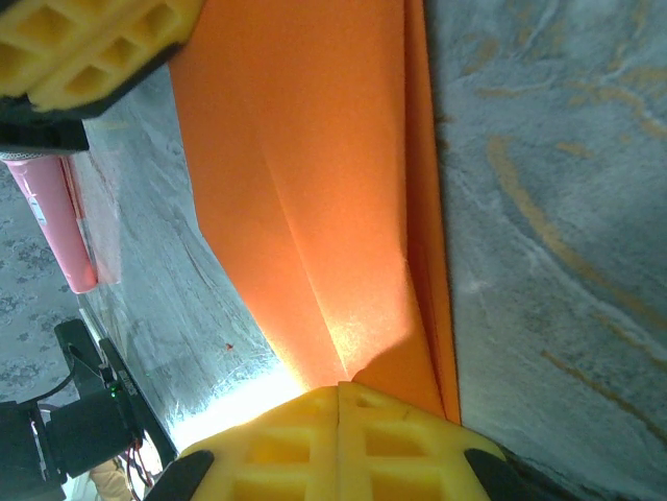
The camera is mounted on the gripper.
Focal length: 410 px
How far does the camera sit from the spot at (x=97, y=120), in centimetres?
That's 22.3 cm.
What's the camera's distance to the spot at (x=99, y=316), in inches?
Its depth is about 17.9 in.
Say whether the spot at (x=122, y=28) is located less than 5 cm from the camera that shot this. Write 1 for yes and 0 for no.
0
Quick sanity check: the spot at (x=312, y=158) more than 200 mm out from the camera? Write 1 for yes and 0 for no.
0
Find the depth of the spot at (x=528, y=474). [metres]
I'd estimate 0.062 m.
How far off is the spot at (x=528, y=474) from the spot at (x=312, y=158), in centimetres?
Estimated: 6.6 cm.
